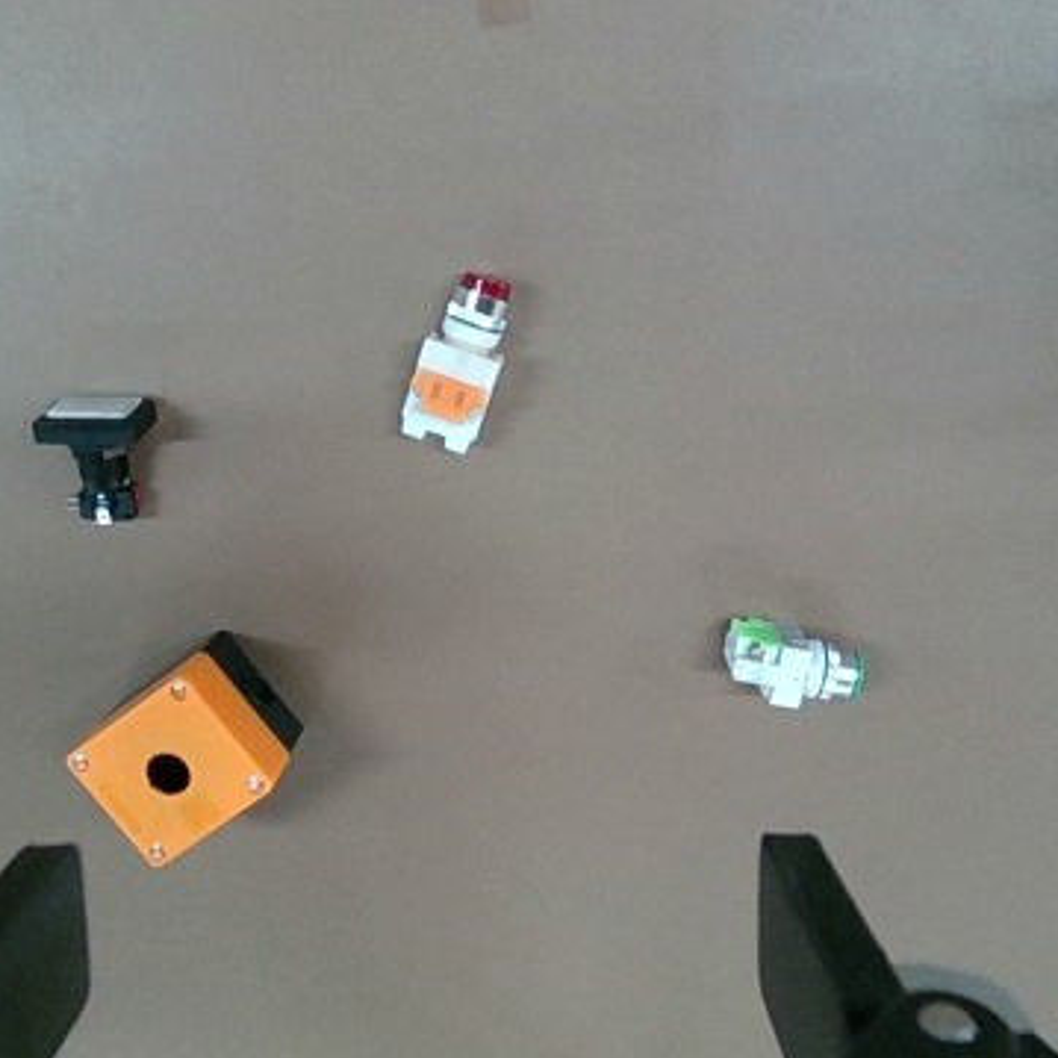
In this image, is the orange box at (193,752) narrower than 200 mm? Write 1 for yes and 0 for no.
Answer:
1
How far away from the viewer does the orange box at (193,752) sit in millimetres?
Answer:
Seen from the camera, the orange box at (193,752) lies at a depth of 538 mm.
